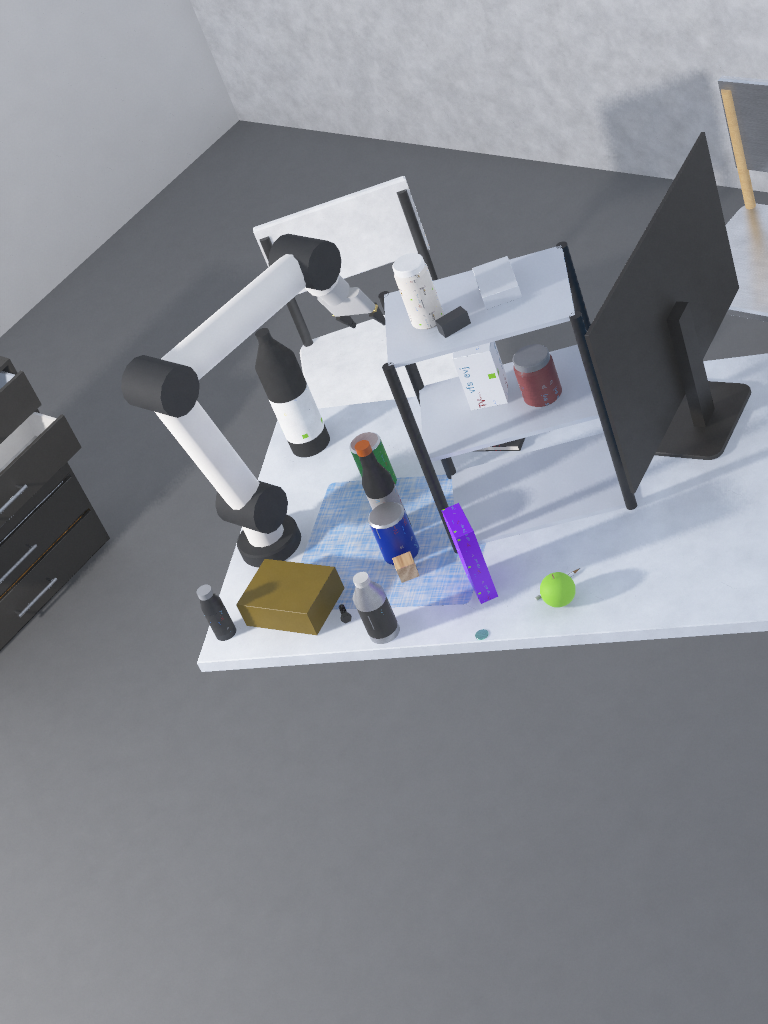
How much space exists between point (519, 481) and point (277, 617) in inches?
21.96

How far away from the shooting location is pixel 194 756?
15.250 ft

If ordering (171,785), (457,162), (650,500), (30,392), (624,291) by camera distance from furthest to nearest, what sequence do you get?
1. (457,162)
2. (30,392)
3. (171,785)
4. (650,500)
5. (624,291)

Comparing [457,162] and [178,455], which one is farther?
[457,162]

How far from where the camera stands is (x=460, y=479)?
12.145 feet

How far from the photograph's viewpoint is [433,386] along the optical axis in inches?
140.48

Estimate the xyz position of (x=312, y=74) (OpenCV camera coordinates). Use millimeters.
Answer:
(-260, -1589, 6630)

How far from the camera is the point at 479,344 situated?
3241 millimetres

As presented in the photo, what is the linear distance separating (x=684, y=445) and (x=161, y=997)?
5.687 feet

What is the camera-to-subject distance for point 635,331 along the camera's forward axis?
3.317 metres

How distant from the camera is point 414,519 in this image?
3.669 meters

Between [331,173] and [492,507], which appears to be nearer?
[492,507]

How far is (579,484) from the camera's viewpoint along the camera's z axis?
3.581 metres

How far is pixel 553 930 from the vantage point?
154.94 inches

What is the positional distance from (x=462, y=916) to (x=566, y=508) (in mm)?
1043

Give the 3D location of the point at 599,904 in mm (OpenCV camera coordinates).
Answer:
(466, 849, 3948)

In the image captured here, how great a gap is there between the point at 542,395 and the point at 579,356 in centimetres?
15.3
